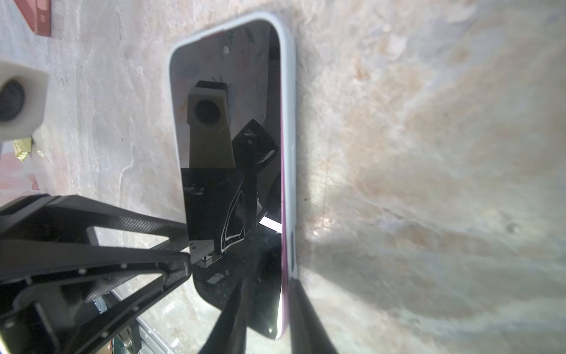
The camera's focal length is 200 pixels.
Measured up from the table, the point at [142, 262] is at 1.9 in.
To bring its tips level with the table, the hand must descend 0.9 in.
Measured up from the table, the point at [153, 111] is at 0.0 in.
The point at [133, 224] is 1.3 in above the table.
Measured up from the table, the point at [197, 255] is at 0.7 in.
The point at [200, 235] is 0.7 in above the table.
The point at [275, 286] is 0.6 in above the table.
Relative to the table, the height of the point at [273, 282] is 0.6 in.
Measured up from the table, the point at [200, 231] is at 0.6 in.
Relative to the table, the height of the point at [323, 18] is 0.0 in.
